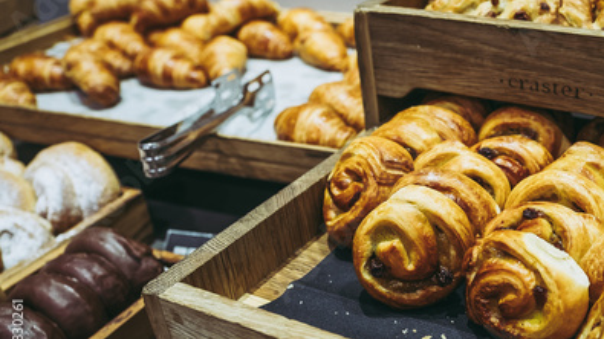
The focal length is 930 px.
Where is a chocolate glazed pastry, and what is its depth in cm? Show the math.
Pixel: (63, 304)
Edges: (20, 281), (101, 326)
Apparent size = √((101 - 20)² + (326 - 281)²) = 93 px
Real size ≈ 8.9 cm
Distance = focal length · real size / apparent size = 930 · 8.9 / 93 = 89.0 cm
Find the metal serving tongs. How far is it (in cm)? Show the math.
Pixel: (207, 121)
Edges: (142, 164), (271, 77)
Apparent size = √((271 - 142)² + (164 - 77)²) = 156 px
Real size ≈ 17.2 cm
Distance = focal length · real size / apparent size = 930 · 17.2 / 156 = 102.5 cm
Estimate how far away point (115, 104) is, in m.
1.258
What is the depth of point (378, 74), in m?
0.856
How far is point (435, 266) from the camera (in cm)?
68.0
